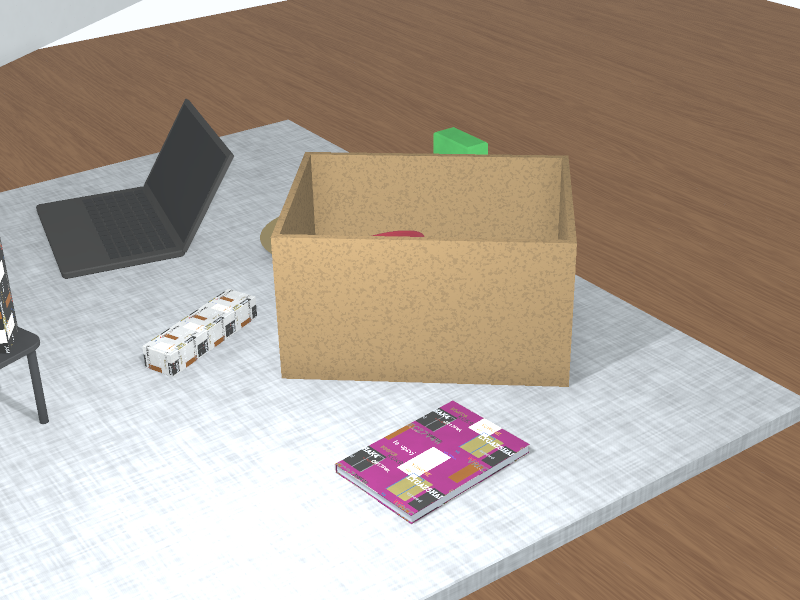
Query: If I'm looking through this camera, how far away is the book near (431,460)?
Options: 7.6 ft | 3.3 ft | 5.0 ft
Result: 5.0 ft
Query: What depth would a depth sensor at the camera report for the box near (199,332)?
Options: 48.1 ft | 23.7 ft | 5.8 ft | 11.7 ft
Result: 5.8 ft
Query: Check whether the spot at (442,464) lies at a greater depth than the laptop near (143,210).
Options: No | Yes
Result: No
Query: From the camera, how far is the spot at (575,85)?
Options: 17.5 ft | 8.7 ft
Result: 17.5 ft
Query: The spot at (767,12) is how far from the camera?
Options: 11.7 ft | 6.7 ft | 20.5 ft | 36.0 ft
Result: 20.5 ft
